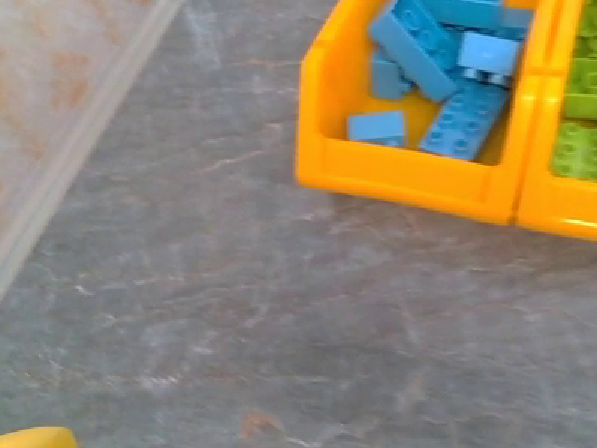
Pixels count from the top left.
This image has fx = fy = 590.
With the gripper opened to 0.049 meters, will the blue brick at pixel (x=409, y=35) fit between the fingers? Yes.
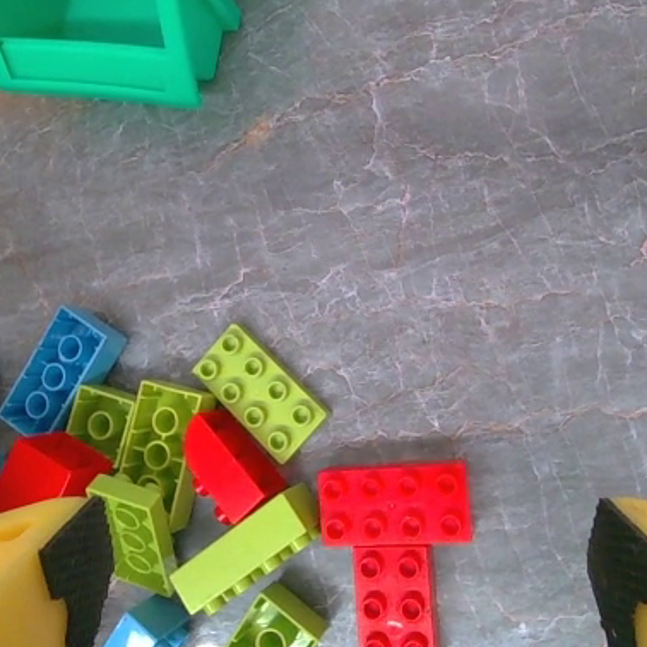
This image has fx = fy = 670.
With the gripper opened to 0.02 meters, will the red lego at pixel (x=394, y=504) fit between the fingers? No.
